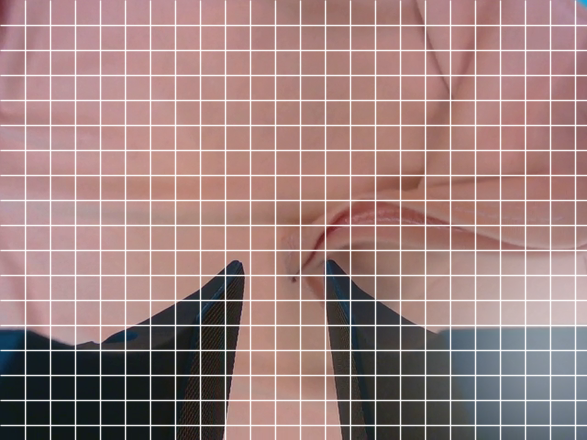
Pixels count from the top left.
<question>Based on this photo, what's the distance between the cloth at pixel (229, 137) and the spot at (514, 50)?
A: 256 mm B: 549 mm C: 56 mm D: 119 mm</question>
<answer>D</answer>
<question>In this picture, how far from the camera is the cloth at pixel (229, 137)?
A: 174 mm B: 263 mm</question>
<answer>A</answer>
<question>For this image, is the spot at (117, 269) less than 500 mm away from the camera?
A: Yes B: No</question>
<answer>A</answer>
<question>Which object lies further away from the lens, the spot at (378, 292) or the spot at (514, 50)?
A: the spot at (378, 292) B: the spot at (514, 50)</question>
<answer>A</answer>
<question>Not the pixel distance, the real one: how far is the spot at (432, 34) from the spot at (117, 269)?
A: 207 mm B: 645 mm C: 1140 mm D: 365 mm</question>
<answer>A</answer>
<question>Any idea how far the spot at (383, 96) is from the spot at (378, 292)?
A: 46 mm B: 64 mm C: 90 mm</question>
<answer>C</answer>
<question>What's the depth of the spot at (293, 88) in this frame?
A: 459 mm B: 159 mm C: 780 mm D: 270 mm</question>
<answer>B</answer>
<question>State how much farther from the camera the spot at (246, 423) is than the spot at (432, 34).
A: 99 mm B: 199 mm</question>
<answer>A</answer>
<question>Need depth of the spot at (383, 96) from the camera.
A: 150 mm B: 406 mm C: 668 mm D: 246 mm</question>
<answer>A</answer>
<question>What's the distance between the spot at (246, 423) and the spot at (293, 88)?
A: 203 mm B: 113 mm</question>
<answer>A</answer>
